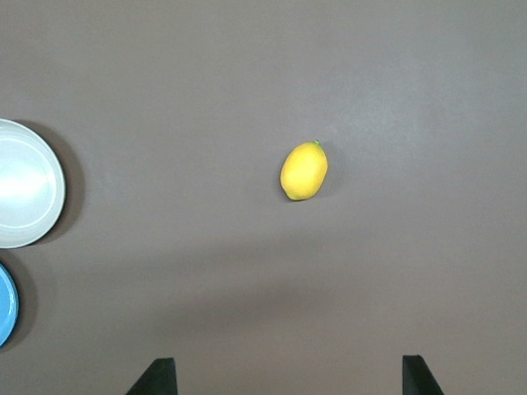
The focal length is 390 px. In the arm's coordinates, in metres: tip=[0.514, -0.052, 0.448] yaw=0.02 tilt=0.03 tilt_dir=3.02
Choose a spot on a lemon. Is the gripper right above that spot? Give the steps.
Lemon: pixel (305, 167)
Spot straight below the gripper: (315, 227)
Error right in the picture: about -0.010 m
Error up in the picture: about 0.092 m
Picture right, in the arm's axes = (cos(yaw), sin(yaw)) = (cos(0.02), sin(0.02)) = (1.000, 0.020)
Picture up, in the arm's axes = (-sin(yaw), cos(yaw)) = (-0.020, 1.000)
Move = error right * picture right + error up * picture up = -0.010 * (1.000, 0.020) + 0.092 * (-0.020, 1.000) = (-0.012, 0.092) m
Goal = tip + move = (0.514, -0.052) + (-0.012, 0.092) = (0.502, 0.040) m
Length of the move = sqrt((-0.012)^2 + 0.092^2) = 0.093 m
Lined up (within 0.02 m)? 0.093 >= 0.02, so no
